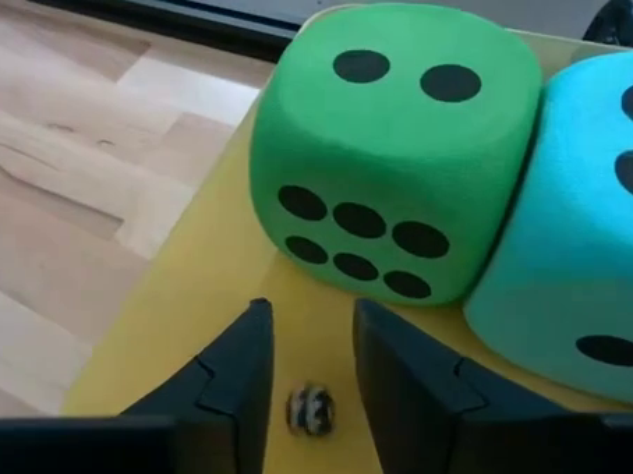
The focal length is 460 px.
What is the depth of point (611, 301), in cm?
11.3
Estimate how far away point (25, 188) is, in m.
0.239
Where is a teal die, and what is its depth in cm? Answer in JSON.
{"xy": [603, 239], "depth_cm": 10.5}
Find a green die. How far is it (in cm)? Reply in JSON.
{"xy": [395, 154], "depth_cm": 12.1}
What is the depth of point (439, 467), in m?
0.063
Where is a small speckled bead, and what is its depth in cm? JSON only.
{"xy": [310, 409], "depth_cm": 16.3}
